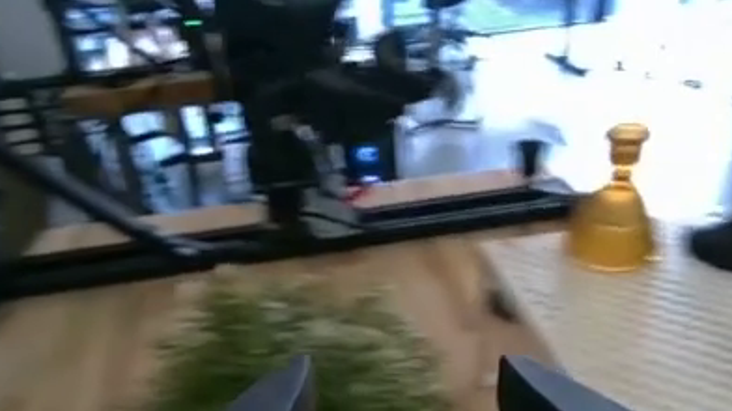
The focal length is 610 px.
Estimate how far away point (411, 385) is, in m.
0.28
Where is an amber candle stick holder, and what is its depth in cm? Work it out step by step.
Location: (611, 234)
Endpoints: (611, 129), (611, 269)
Span in pixels = 269 - 129 = 140 px
Real span ≈ 9.5 cm
Depth = focal length × real span / span in pixels = 610 × 9.5 / 140 = 41.4 cm
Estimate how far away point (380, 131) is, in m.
0.47
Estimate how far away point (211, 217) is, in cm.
85.8
